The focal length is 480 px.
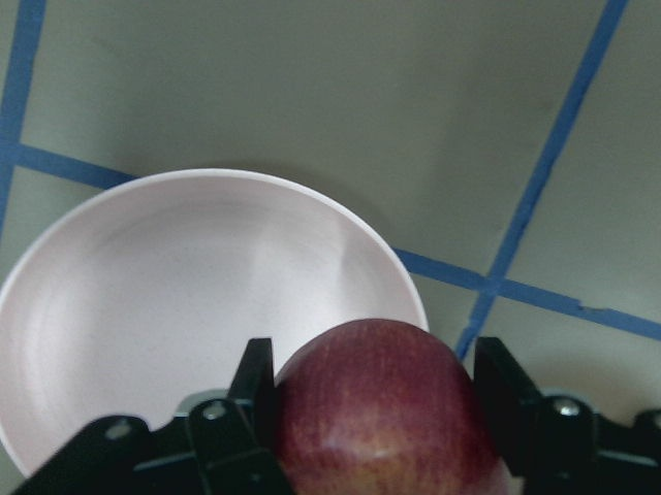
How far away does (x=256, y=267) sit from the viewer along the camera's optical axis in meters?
0.230

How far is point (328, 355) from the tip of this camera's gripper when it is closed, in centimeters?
1.5

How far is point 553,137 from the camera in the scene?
0.236 meters

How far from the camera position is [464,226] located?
24.3 cm

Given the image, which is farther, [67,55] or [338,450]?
[67,55]

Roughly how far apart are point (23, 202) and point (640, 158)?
297mm

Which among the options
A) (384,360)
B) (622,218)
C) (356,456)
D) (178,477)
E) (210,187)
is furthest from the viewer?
(622,218)

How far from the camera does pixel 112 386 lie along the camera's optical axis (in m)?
0.236

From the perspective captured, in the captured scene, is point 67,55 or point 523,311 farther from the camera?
point 523,311

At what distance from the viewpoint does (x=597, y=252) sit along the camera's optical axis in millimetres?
257

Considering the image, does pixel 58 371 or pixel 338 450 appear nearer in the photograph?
pixel 338 450

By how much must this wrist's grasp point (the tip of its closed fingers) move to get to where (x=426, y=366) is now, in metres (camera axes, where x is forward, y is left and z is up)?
(0.002, -0.017, -0.002)

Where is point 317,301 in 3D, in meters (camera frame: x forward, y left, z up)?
(0.238, 0.011, -0.028)

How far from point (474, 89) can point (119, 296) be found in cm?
19.2

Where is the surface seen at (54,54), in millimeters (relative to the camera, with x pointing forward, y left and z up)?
(200, 119, 80)

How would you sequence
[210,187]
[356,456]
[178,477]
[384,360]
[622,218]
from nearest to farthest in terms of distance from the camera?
[178,477], [356,456], [384,360], [210,187], [622,218]

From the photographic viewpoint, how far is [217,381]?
0.245m

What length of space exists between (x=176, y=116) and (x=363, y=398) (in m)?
0.146

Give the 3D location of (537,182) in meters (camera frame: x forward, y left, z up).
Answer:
(0.242, -0.099, 0.032)

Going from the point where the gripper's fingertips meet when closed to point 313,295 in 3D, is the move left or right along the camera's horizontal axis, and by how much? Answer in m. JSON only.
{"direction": "left", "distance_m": 0.024}

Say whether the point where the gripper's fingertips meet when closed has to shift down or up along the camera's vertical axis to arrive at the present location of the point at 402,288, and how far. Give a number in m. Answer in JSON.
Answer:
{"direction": "up", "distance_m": 0.019}

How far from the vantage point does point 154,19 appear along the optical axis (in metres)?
0.201

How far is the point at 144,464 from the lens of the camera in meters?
0.091

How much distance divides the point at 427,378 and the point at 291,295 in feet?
0.318

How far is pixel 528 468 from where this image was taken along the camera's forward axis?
81 millimetres

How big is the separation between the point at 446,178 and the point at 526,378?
0.382 ft
